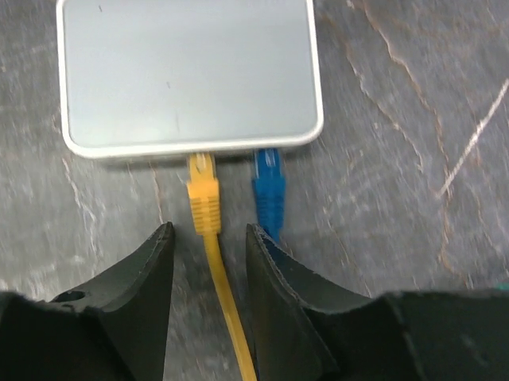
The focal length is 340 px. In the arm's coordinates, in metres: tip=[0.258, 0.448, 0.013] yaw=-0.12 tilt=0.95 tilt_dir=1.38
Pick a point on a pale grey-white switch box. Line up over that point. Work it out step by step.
Pale grey-white switch box: pixel (188, 73)
Spot straight below the gripper: (211, 231)
Gap right in the picture ≈ -0.011 m
Gap up in the picture ≈ 0.063 m
Picture right, in the arm's axes = (cos(yaw), sin(yaw)) = (cos(-0.12), sin(-0.12)) = (0.993, -0.120)
Picture up, in the arm's axes = (-sin(yaw), cos(yaw)) = (0.120, 0.993)
Move = gap right · picture right + gap up · picture up = -0.011 · (0.993, -0.120) + 0.063 · (0.120, 0.993) = (-0.003, 0.064) m
Target = tip + move = (0.258, 0.448) + (-0.003, 0.064) = (0.255, 0.512) m
Length of the move = √((-0.003)² + 0.064²) = 0.064 m
Lined up to begin with (within 0.02 m)? 0.064 ≥ 0.02, so no
